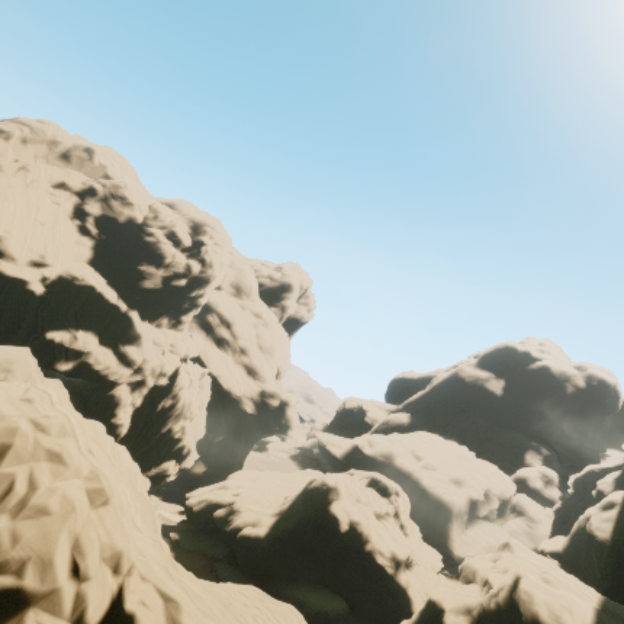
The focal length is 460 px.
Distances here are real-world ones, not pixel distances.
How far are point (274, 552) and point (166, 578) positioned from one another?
32810 millimetres

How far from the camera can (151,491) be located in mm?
69177

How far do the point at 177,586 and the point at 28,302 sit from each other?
45.3 metres

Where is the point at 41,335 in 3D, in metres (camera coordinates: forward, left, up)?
(51.40, 27.72, -2.23)

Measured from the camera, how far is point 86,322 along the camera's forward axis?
55076 mm

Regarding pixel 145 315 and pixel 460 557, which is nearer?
pixel 145 315

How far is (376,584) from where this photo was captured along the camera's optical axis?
4443 cm

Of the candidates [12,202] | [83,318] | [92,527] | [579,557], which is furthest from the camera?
[83,318]

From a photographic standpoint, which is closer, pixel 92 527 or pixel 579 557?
pixel 92 527

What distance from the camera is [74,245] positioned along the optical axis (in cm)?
5739

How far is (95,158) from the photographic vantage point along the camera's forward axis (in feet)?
210

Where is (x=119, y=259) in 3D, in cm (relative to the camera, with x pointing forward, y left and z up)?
(6018, 2361, 686)

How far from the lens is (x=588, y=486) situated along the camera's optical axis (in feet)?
183

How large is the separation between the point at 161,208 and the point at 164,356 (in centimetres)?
2119

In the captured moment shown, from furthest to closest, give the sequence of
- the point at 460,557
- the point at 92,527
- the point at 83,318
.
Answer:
the point at 460,557 > the point at 83,318 > the point at 92,527

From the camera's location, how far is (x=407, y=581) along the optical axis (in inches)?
1722

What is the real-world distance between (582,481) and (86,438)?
60.4 m

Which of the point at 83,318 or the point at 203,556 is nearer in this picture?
the point at 203,556

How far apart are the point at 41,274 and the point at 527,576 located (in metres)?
52.6

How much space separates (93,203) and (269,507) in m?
41.9

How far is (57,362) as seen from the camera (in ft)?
170

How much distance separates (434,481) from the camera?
78773 mm

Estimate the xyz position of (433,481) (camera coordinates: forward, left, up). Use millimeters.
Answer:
(78483, -20743, -28193)
